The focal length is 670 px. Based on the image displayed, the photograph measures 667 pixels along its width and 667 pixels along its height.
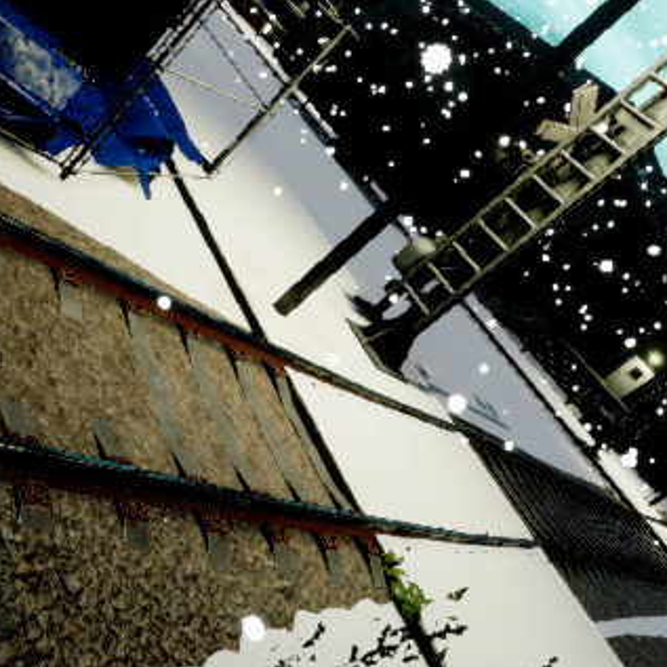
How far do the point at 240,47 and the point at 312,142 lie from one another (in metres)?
10.6

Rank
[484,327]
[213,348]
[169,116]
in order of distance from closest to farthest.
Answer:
1. [213,348]
2. [169,116]
3. [484,327]

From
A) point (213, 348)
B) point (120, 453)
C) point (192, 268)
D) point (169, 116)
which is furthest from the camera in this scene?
point (169, 116)

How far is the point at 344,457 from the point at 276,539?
7.30ft

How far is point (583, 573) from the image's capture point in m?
12.8

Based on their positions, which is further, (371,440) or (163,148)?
(163,148)

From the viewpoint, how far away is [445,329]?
21490 millimetres

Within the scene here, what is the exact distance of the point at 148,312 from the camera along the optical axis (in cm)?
593

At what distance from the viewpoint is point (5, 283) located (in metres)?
4.41

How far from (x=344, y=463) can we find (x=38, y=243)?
12.4 ft

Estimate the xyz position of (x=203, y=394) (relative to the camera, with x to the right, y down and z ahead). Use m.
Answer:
(-1.16, 0.53, 5.78)

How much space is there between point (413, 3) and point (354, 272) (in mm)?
32909

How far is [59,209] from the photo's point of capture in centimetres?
609

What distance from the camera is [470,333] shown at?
25.7 m

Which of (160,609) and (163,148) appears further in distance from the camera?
(163,148)

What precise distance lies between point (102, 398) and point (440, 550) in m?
4.48

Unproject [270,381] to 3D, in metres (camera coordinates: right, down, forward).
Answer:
(-0.72, 0.52, 7.27)

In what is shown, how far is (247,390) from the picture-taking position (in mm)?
6589

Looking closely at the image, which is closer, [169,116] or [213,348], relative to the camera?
[213,348]

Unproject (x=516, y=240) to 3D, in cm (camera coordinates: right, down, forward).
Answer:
(260, -138, 1052)

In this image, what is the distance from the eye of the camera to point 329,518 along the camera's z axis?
226 inches

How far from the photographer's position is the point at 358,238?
27.4 feet

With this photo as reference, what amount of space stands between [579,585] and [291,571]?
858cm
